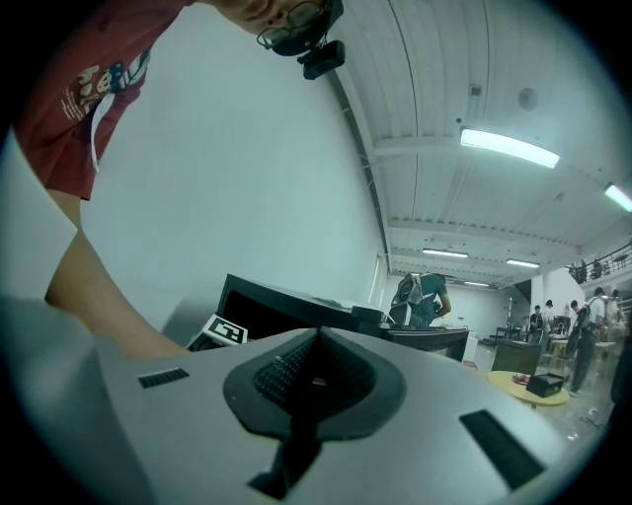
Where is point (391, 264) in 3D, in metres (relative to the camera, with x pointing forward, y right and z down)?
(6.086, 3.189, 0.634)

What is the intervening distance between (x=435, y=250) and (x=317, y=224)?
4.040 meters

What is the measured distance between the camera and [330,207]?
120.7 cm

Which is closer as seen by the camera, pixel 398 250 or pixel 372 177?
pixel 372 177

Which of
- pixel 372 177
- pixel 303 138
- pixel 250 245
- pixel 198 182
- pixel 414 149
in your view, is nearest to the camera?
pixel 198 182

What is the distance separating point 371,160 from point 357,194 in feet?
1.653

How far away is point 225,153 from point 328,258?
3.433ft

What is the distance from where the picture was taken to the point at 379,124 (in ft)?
4.513

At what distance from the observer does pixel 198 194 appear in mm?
396

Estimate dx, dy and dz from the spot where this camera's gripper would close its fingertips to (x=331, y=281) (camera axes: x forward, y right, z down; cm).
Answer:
(130.4, 13.3, 24.9)

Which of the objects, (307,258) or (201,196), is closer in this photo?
(201,196)

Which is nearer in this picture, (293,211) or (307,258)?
(293,211)

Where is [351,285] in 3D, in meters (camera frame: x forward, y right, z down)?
(2.032, 0.461, 0.496)

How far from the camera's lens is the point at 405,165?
178.9cm

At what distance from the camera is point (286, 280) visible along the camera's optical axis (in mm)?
840

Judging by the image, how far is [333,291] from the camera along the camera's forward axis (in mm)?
1483

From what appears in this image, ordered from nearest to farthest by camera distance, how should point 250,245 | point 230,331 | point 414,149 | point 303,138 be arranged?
point 230,331 < point 250,245 < point 303,138 < point 414,149

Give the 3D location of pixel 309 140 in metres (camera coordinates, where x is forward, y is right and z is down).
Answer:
(0.852, -0.057, -0.724)

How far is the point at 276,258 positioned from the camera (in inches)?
29.61

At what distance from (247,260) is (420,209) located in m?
3.166

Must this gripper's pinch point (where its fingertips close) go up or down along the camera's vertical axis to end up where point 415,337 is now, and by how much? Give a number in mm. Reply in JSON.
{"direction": "down", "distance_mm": 61}

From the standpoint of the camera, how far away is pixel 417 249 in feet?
13.825

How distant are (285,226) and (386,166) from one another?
197.9 cm

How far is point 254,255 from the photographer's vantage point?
24.66 inches

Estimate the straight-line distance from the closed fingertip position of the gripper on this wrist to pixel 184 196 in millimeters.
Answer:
527

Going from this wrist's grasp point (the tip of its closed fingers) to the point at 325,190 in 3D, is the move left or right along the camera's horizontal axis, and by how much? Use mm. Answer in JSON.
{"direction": "right", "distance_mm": 63}

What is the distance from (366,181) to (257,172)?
6.700ft
